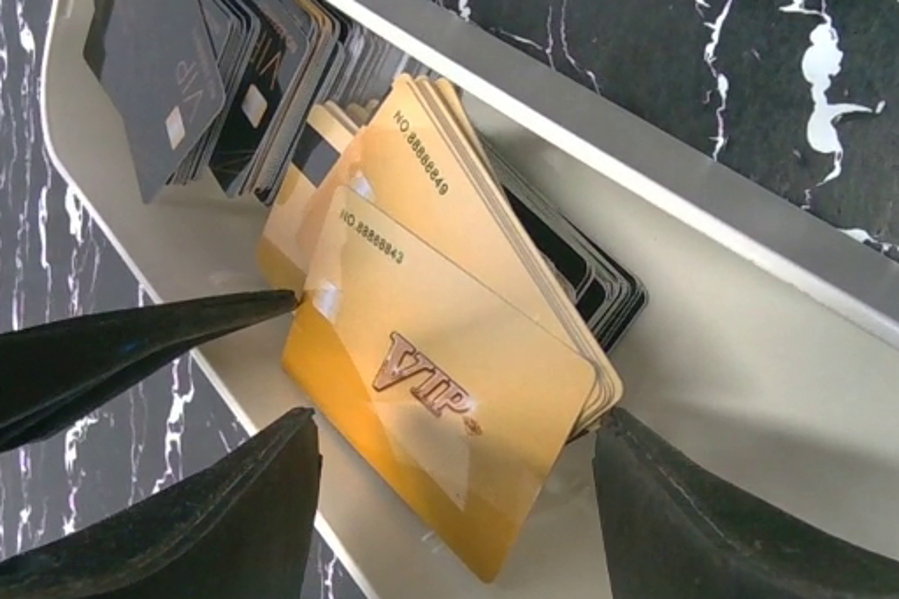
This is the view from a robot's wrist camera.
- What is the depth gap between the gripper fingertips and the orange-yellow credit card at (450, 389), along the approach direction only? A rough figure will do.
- 1cm from the fingertips.
